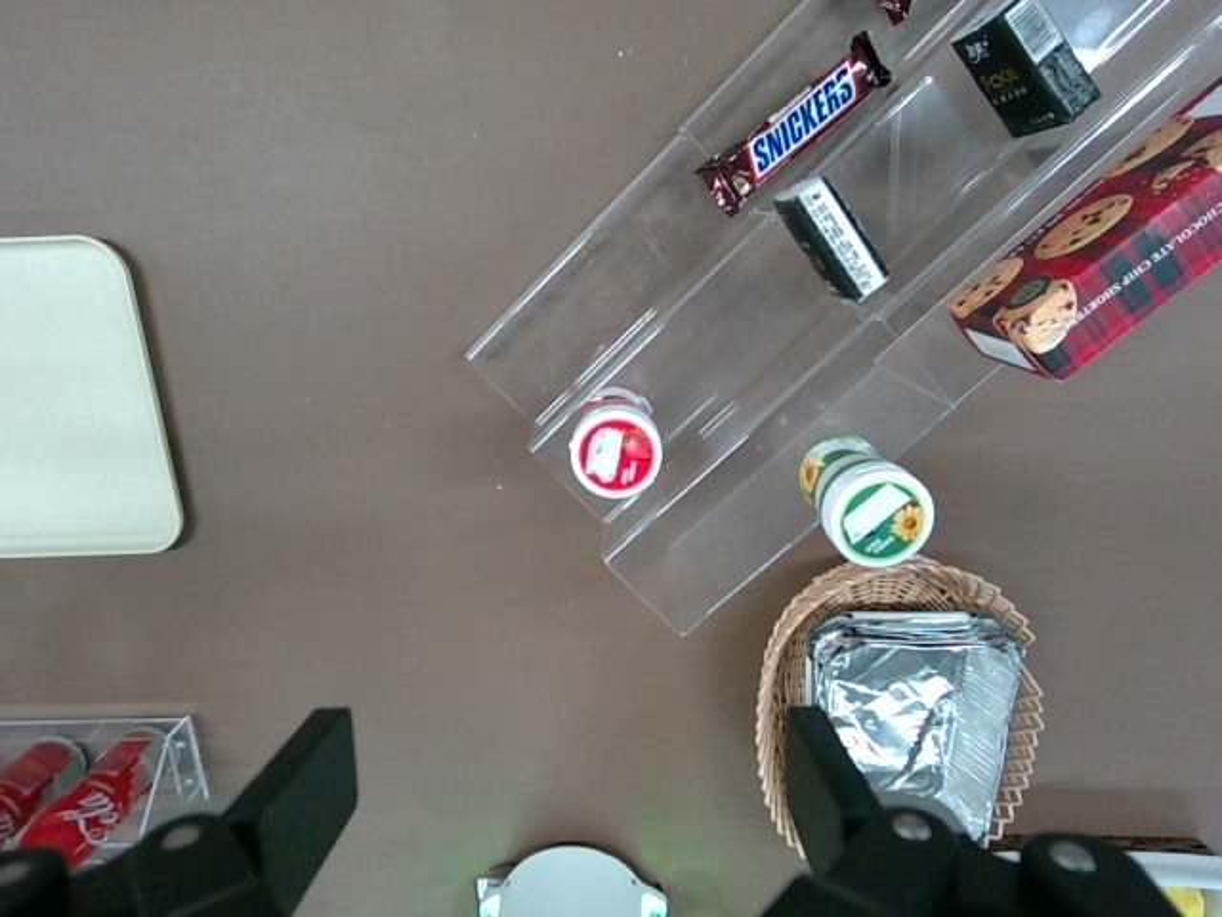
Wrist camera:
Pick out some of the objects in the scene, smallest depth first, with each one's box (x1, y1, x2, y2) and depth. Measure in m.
1. white round container: [800, 436, 936, 567]; 0.375 m
2. chocolate bar: [775, 178, 888, 302]; 0.404 m
3. white round container: [569, 388, 663, 499]; 0.413 m
4. chocolate bar: [697, 32, 892, 216]; 0.483 m
5. clear plastic bin: [468, 0, 1222, 634]; 0.592 m
6. foil-wrapped package: [808, 611, 1023, 841]; 0.603 m
7. round wicker basket: [756, 556, 1043, 856]; 0.617 m

